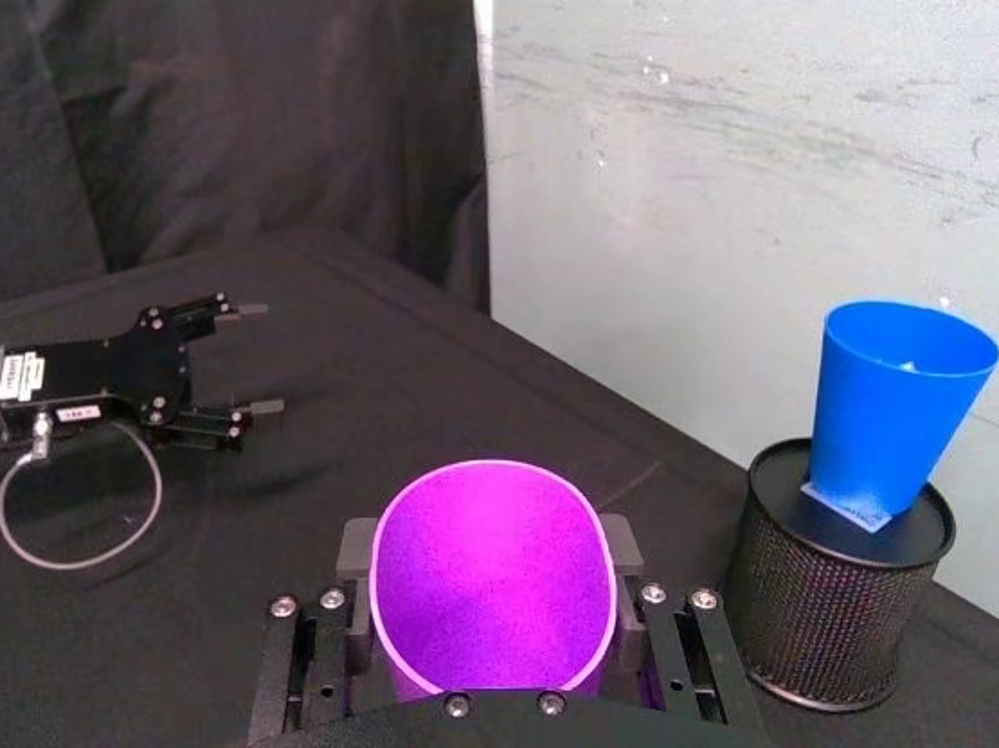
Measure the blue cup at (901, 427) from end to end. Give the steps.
Physical size ≈ 9.3 cm
Edge pixels: (892, 513), (915, 305)
Apparent size = √((915 - 892)² + (513 - 305)²) = 209 px
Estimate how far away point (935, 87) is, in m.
0.55
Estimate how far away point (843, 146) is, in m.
0.62
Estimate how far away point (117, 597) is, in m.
0.40
